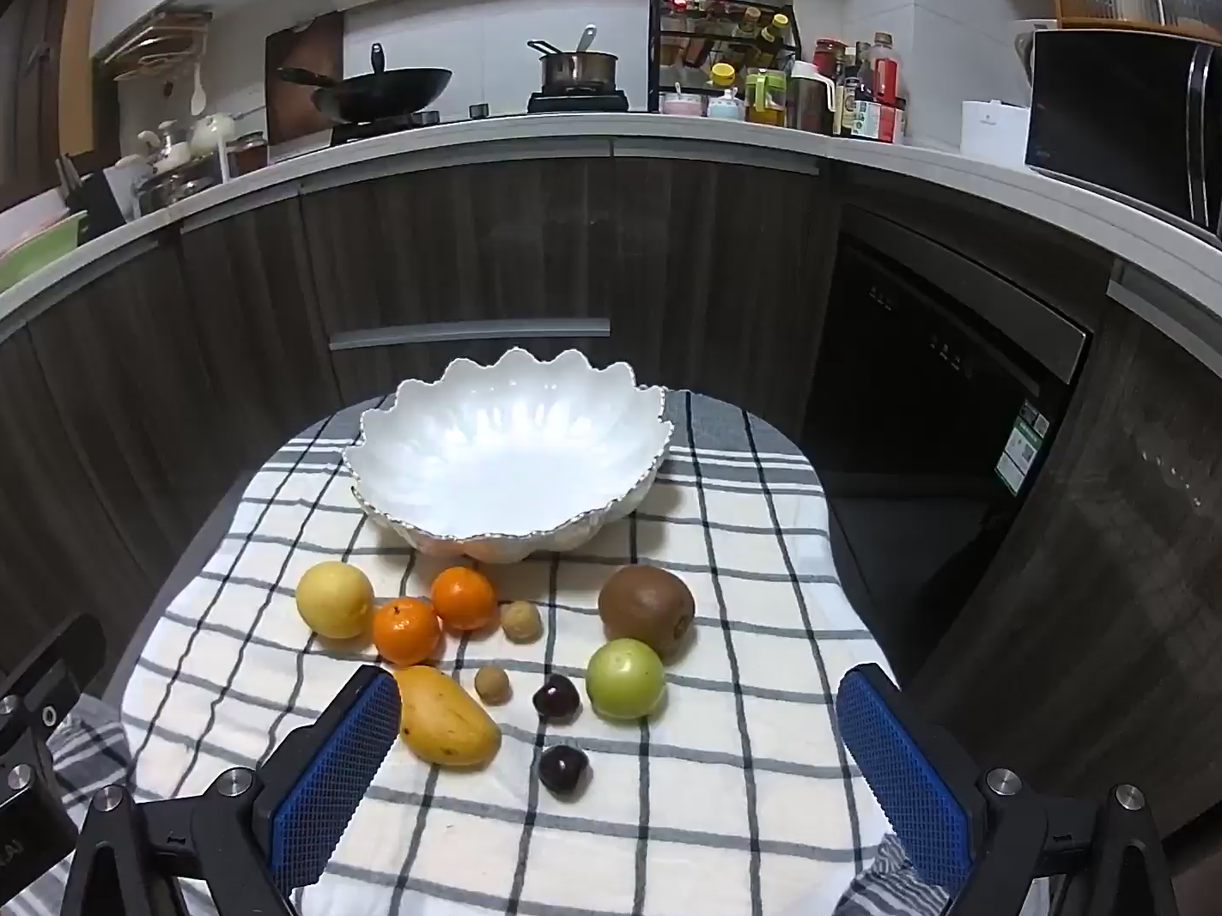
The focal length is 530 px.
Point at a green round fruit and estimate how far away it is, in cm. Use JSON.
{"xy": [626, 683], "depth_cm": 28.6}
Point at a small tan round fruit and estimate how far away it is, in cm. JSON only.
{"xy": [521, 621], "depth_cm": 34.2}
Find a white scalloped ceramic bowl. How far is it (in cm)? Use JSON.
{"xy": [516, 455], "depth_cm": 50.6}
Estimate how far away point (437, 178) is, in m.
0.75
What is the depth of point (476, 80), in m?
1.01
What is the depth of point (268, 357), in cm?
94.7
